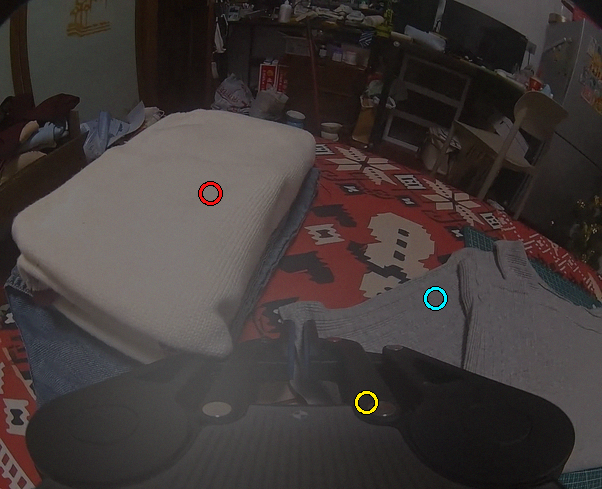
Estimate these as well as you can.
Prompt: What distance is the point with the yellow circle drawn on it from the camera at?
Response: roughly 0.062 metres

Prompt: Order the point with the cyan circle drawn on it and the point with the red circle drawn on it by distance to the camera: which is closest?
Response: the point with the red circle drawn on it

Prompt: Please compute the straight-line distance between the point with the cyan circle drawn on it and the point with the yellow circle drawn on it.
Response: roughly 0.166 metres

